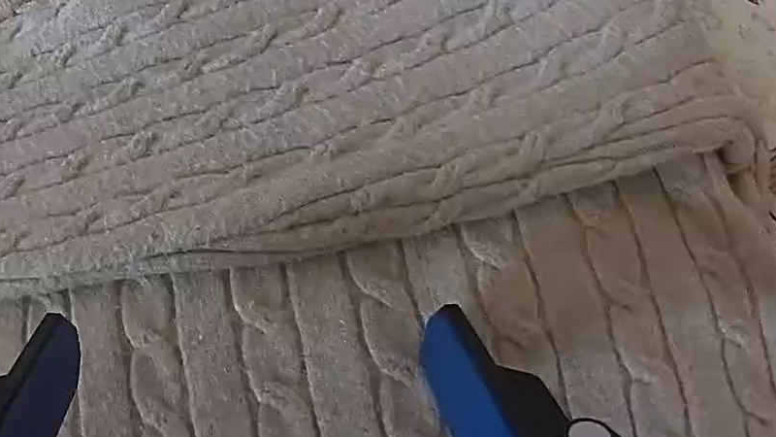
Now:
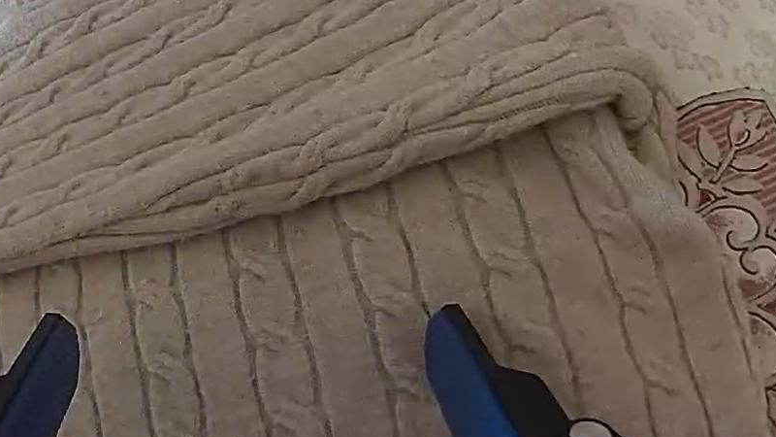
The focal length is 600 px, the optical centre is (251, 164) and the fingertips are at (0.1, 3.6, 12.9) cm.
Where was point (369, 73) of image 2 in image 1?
[497, 98]
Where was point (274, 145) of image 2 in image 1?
[408, 166]
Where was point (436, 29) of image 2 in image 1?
[560, 59]
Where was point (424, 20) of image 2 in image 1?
[548, 49]
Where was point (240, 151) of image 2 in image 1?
[370, 169]
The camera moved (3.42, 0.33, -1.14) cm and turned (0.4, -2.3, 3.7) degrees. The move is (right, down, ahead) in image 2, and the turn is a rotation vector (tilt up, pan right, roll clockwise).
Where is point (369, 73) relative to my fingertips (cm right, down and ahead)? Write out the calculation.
Same point in image 1: (497, 98)
Lens distortion: too large to triangulate
Estimated depth ≈ 14.2 cm
Right of the camera = (x - centre x) * depth / focal length = (369 - 251) * 14.2 / 600 = 2.8 cm
Down from the camera = (y - centre y) * depth / focal length = (73 - 164) * 14.2 / 600 = -2.2 cm
From the fingertips = (right, down, depth) - fingertips = (2.8, -2.2, 14.2) - (0.1, 3.6, 12.9) = (2.7, -5.8, 1.3) cm
Between the fingers? no
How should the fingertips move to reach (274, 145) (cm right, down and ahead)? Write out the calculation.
Same point in image 1: (408, 166)
Lens distortion: small
With the camera's turn undone = (408, 166) rotated by (-0.4, 2.3, -3.7) degrees = (434, 159)
Shift in x = 434 - 274 = 160 px
Pixels from centre = 434 - 251 = 183 px
Depth = (focal length * move right - pixels from centre * move ahead) / shift = (600 * 3.42 - 183 * (-1.14)) / 160 = (2052 - (-208.62)) / 160 = 2260.62 / 160 = 14.1 cm
Right of the camera = (x - centre x) * depth / focal length = (274 - 251) * 14.1 / 600 = 0.5 cm
Down from the camera = (y - centre y) * depth / focal length = (145 - 164) * 14.1 / 600 = -0.4 cm
From the fingertips = (right, down, depth) - fingertips = (0.5, -0.4, 14.1) - (0.1, 3.6, 12.9) = (0.4, -4.0, 1.2) cm
Between the fingers? no
